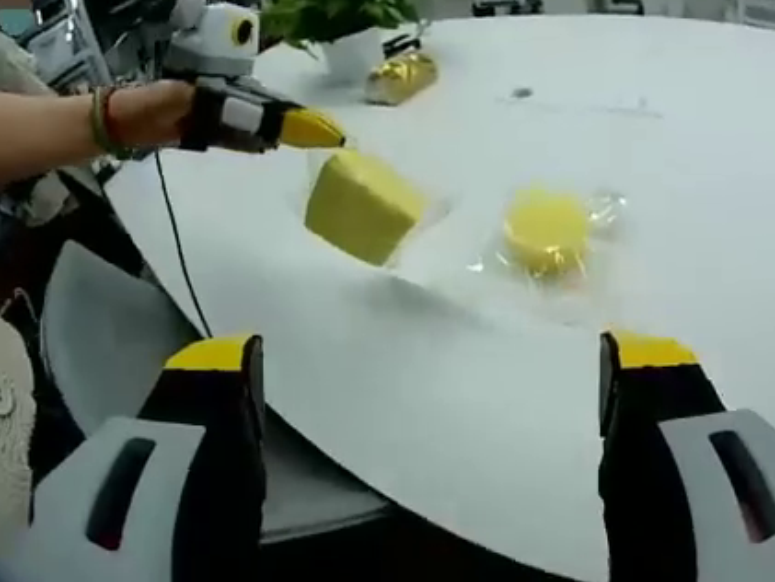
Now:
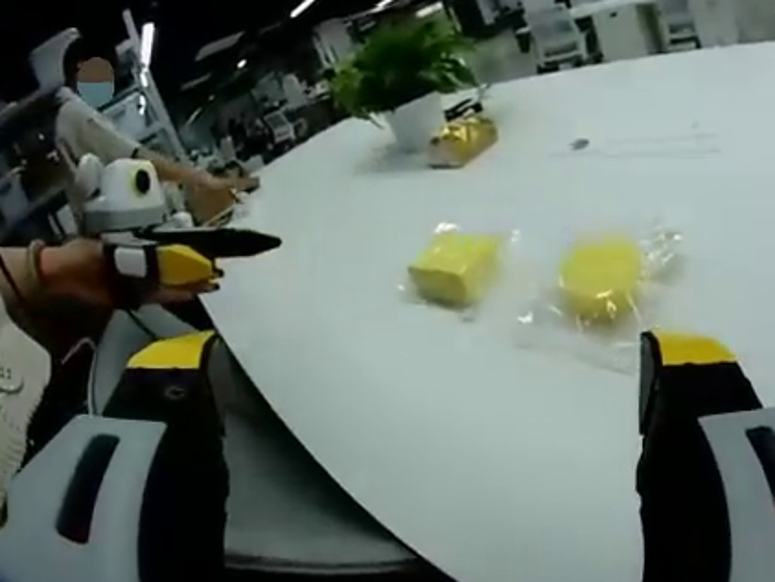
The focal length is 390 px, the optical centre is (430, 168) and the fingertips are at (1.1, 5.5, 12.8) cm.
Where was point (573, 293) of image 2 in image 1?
[522, 246]
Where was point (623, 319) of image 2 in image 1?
[570, 273]
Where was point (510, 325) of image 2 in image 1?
[460, 272]
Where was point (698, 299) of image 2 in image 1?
[643, 262]
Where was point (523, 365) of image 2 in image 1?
[475, 314]
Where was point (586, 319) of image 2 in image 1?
[535, 272]
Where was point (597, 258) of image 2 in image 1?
[545, 215]
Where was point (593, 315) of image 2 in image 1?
[542, 268]
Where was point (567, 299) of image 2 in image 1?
[517, 251]
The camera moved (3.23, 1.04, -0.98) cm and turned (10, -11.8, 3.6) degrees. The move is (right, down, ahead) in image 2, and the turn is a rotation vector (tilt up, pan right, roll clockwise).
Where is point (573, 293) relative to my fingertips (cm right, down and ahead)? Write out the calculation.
Match in image 1: (522, 246)
Lens distortion: too large to triangulate
Estimated depth ≈ 30.1 cm
Right of the camera ≈ 12.1 cm
Down from the camera ≈ 10.5 cm
From the fingertips = (right, down, depth) - fingertips = (12.1, 10.5, 30.1) - (1.1, 5.5, 12.8) = (11.0, 5.0, 17.3) cm
Between the fingers? no
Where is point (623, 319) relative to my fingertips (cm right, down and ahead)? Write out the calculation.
Match in image 1: (570, 273)
Lens distortion: too large to triangulate
Estimated depth ≈ 28.4 cm
Right of the camera ≈ 16.4 cm
Down from the camera ≈ 12.8 cm
From the fingertips = (right, down, depth) - fingertips = (16.4, 12.8, 28.4) - (1.1, 5.5, 12.8) = (15.3, 7.3, 15.6) cm
Between the fingers? no
